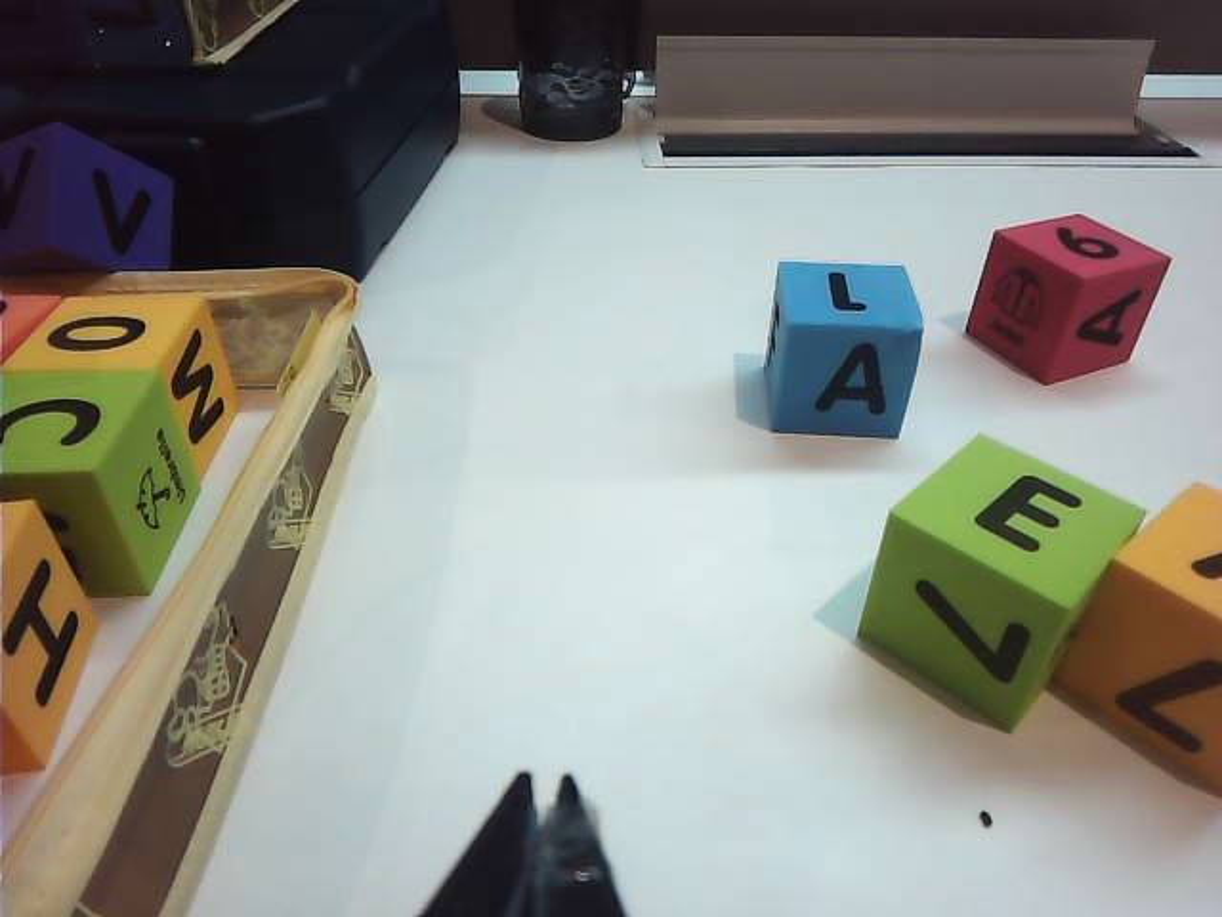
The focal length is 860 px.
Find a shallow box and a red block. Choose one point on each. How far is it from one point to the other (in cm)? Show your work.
Shallow box: pixel (249, 574), depth ≈ 24.3 cm
Red block: pixel (1064, 295), depth ≈ 35.4 cm
Offset in the image plane ≈ 30.0 cm
Depth offset = 35.4 − 24.3 = 11.1 cm
Straight-line distance = √(offset in the image plane² + depth offset²) = √(30.0² + 11.1²) = 32.0 cm
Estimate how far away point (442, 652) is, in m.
0.258
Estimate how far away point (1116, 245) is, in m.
0.368
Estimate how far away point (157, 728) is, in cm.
18.6
